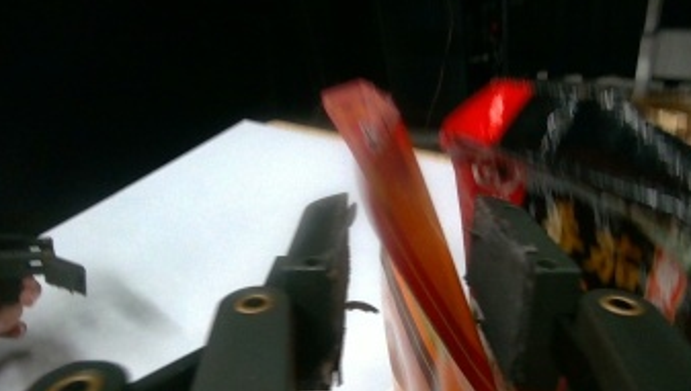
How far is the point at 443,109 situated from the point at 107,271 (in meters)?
1.450

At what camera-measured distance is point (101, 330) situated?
442mm

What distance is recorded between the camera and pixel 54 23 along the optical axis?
3.571 feet

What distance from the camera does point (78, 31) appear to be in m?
1.131

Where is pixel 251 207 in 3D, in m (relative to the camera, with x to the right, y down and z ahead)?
(-0.119, 0.016, 0.571)

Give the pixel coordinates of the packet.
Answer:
[415,244]

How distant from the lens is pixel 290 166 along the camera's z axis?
0.644 m

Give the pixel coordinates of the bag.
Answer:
[632,201]

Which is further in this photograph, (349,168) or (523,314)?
(349,168)

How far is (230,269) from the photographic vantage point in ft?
1.565

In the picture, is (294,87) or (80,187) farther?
(294,87)

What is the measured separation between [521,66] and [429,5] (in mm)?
955

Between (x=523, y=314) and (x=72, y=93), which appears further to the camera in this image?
(x=72, y=93)

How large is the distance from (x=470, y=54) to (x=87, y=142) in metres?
1.335

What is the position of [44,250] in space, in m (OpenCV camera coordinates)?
(-0.262, 0.049, 0.397)

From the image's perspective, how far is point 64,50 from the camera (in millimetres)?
1113

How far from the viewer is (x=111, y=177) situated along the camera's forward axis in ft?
4.078

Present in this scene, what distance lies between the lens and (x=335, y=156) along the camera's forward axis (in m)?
0.638

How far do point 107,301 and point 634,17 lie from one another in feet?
7.025
